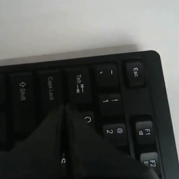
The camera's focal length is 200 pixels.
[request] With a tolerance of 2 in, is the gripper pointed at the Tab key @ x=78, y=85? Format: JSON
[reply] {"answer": true}
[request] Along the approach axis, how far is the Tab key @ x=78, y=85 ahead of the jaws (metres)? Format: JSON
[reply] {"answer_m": 0.022}
